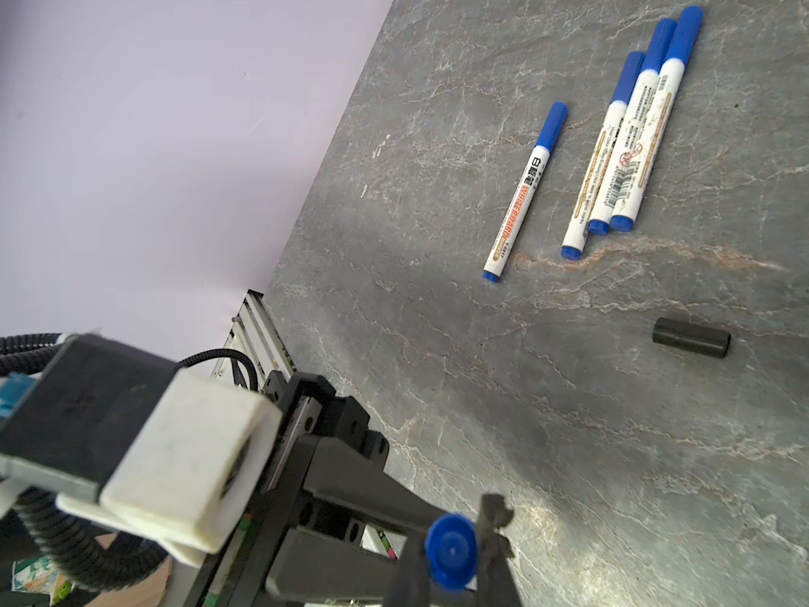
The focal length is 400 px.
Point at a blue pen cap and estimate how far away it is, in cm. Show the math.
Location: (633, 62)
Edge pixels: (620, 100), (637, 52)
Size in the image = √((637 − 620)² + (100 − 52)²) = 51 px
True size ≈ 3.3 cm
Distance = focal length × true size / size in the image = 400 × 3.3 / 51 = 25.9 cm
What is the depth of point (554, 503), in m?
0.248
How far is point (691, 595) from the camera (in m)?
0.192
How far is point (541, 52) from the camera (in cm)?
34.9
